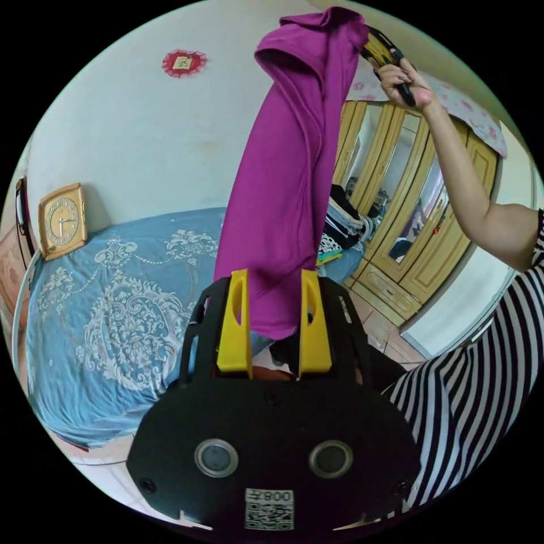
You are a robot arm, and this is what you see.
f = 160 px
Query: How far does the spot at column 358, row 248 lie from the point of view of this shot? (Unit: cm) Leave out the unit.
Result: 162.3
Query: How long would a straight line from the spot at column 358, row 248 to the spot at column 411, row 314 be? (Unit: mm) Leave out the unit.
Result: 1176
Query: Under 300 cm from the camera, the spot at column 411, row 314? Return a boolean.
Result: true
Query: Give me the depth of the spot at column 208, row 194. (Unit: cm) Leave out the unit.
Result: 132.4
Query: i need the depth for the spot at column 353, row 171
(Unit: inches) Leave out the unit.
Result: 61.9
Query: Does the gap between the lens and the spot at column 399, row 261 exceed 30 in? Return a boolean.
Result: true
